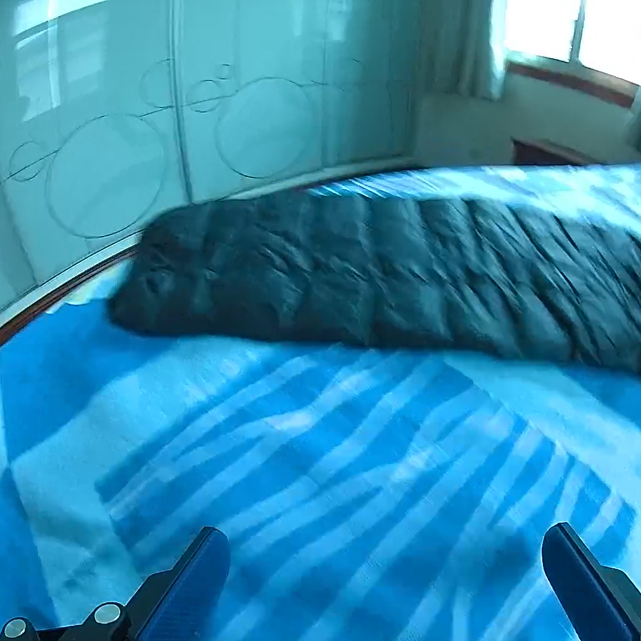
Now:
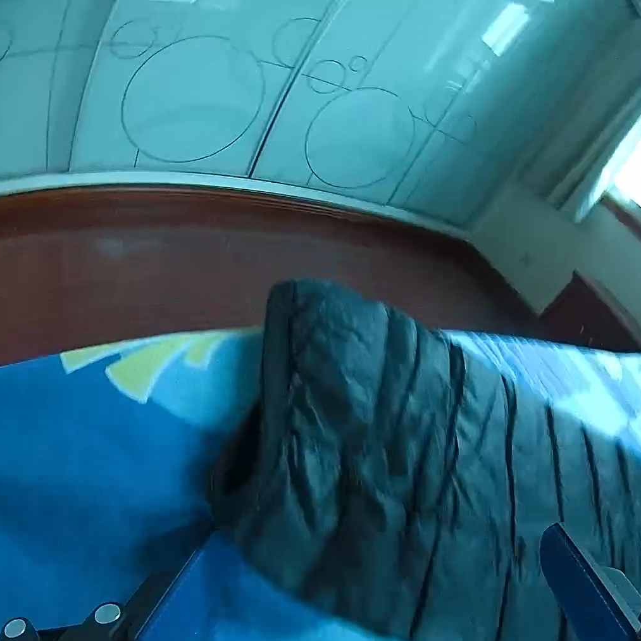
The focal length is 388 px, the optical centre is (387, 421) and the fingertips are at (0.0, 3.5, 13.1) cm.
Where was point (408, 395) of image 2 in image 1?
[232, 227]
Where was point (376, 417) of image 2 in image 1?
[204, 243]
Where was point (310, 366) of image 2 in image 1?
[158, 240]
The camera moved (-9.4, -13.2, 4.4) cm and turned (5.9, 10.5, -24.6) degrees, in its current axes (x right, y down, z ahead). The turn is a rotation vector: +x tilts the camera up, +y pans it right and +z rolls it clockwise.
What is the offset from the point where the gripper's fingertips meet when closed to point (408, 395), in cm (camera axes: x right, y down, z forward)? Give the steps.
In image 1: (232, 227)
Lens distortion: too large to triangulate
Depth ≈ 15.9 cm
Right of the camera = (x - centre x) × depth / focal length = (408 - 387) × 15.9 / 388 = 0.9 cm
Down from the camera = (y - centre y) × depth / focal length = (395 - 421) × 15.9 / 388 = -1.1 cm
Offset = (right, down, depth) - fingertips = (0.9, -1.1, 15.9) - (0.0, 3.5, 13.1) = (0.9, -4.6, 2.8) cm
Between the fingers? no
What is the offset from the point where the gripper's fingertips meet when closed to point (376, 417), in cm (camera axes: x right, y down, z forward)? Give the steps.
In image 1: (204, 243)
Lens distortion: too large to triangulate
Depth ≈ 14.6 cm
Right of the camera = (x - centre x) × depth / focal length = (376 - 387) × 14.6 / 388 = -0.4 cm
Down from the camera = (y - centre y) × depth / focal length = (417 - 421) × 14.6 / 388 = -0.2 cm
Offset = (right, down, depth) - fingertips = (-0.4, -0.2, 14.6) - (0.0, 3.5, 13.1) = (-0.4, -3.7, 1.5) cm
Between the fingers? no
